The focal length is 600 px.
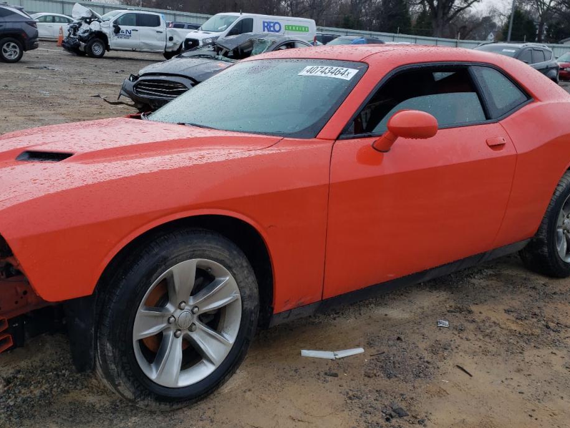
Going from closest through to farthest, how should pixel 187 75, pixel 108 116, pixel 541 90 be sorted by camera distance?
1. pixel 541 90
2. pixel 187 75
3. pixel 108 116

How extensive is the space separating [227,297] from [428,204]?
123 cm

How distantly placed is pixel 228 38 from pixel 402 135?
11.0m

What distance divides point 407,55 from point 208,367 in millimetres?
2005

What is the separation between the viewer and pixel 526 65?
419 centimetres

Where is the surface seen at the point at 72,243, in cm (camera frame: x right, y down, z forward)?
(-75, 10, 208)

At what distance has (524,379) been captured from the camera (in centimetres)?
301

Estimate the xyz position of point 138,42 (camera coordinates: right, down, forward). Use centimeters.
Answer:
(-556, -651, 2211)

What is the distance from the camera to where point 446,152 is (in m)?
3.23

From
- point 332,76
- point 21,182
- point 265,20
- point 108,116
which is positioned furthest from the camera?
point 265,20

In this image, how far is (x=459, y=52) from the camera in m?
3.73

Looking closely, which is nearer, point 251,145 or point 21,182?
point 21,182

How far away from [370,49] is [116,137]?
1562 mm

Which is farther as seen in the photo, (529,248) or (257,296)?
(529,248)

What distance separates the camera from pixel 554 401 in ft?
9.31

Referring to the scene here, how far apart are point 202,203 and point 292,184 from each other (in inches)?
17.8

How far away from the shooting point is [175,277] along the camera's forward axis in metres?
2.39

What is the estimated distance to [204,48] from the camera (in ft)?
42.0

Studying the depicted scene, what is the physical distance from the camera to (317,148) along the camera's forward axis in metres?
2.80

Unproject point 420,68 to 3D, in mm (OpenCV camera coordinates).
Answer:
(765, -823, 3371)

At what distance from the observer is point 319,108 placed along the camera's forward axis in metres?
3.02

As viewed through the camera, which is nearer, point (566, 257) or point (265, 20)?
point (566, 257)

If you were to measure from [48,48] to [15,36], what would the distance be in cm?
790
